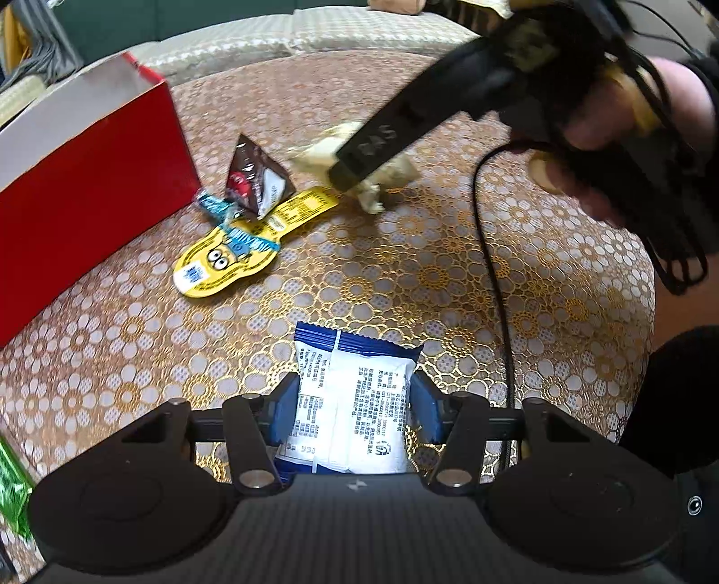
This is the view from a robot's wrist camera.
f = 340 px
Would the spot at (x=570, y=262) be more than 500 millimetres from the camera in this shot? no
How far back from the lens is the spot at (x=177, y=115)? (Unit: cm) The camera is 17.7 centimetres from the spot at (x=177, y=115).
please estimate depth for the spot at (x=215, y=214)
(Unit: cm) Estimated at 21.4 centimetres.
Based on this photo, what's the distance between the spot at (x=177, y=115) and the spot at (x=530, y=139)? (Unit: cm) It's about 21.2 centimetres.
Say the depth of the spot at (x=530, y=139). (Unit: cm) Around 12.8 centimetres.
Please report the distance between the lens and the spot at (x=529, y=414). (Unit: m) Maybe 0.085 metres.
